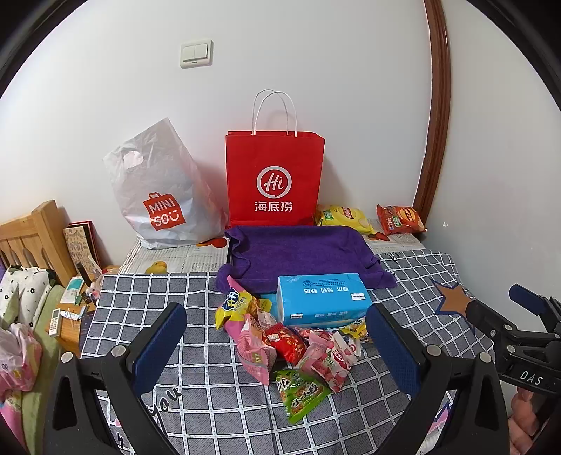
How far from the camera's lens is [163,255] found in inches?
19.43

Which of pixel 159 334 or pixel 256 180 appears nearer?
pixel 159 334

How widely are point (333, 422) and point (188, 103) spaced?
0.74m

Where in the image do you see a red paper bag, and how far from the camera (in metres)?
(275, 178), 0.500 metres

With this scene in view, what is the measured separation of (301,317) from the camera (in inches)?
12.51

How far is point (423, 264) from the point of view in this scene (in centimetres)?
50.7

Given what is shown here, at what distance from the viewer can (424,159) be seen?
0.62 metres

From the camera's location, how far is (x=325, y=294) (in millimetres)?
341

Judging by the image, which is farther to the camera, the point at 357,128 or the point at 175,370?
the point at 357,128

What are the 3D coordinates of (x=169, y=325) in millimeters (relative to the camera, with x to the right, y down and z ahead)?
(-48, 38, 84)

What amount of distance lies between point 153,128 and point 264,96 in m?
0.31

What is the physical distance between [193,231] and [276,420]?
44.6cm

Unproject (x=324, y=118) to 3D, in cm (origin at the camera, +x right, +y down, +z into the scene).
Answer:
(14.0, -35.9, 53.5)

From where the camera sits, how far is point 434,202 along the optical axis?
0.64 meters

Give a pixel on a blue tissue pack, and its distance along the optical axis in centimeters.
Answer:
[322, 298], 33.5 centimeters

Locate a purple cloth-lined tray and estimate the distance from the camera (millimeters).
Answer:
[302,252], 530 millimeters

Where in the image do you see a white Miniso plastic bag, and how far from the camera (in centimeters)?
(158, 196), 43.2 centimeters

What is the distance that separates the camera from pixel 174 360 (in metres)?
0.27

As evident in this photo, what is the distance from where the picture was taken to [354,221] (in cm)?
61.2

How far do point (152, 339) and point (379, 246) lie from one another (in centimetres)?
61.0

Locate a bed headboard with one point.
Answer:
(31, 235)

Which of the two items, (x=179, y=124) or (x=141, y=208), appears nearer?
(x=141, y=208)
